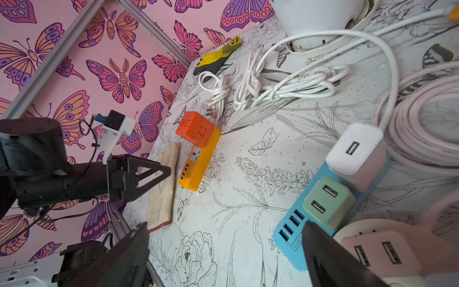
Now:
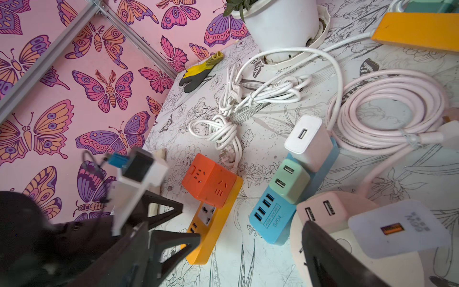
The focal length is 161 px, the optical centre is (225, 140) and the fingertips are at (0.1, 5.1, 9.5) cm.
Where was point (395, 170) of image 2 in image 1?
out of view
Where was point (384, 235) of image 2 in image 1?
out of view
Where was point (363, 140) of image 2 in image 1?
[427, 155]
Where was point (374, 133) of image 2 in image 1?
[447, 147]
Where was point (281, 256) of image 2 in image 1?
[309, 283]
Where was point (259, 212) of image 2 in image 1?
[285, 230]
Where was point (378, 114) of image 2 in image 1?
[450, 120]
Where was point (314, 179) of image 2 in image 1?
[358, 200]
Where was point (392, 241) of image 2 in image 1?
out of view
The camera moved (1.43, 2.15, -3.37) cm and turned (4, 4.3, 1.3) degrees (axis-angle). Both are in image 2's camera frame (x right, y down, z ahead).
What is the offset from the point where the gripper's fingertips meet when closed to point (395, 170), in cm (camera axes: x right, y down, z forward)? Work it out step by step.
In image 1: out of view, so can't triangulate
Depth ≈ 19.1 cm
Right of the camera ≈ 20.2 cm
Down from the camera ≈ 3.3 cm
Offset = (right, down, depth) - fingertips = (20.2, 3.3, 19.1) - (0.1, 5.1, 9.5) = (20.1, -1.8, 9.6) cm
Between the fingers? no
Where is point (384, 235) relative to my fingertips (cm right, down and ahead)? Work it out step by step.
In image 1: out of view, so can't triangulate
Depth ≈ 12.1 cm
Right of the camera ≈ 12.0 cm
Down from the camera ≈ 6.7 cm
Offset = (right, down, depth) - fingertips = (12.0, 6.7, 12.1) - (0.1, 5.1, 9.5) = (11.9, 1.6, 2.6) cm
Between the fingers? no
